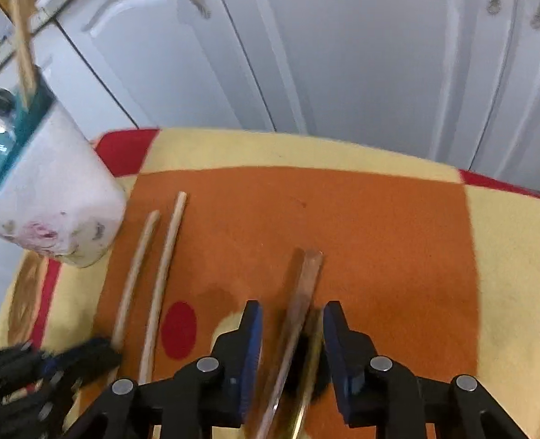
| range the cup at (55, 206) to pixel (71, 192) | 1.6 centimeters. |
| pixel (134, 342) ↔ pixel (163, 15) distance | 53.6 centimeters. |
